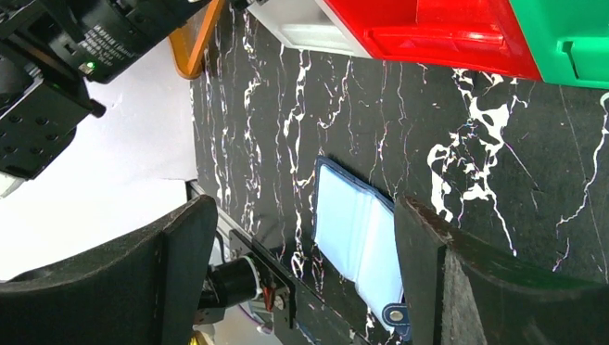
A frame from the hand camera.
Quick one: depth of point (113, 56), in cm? Approx. 26.1 centimeters
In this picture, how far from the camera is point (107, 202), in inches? Approx. 30.1 inches
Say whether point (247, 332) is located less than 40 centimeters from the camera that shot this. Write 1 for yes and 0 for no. 0
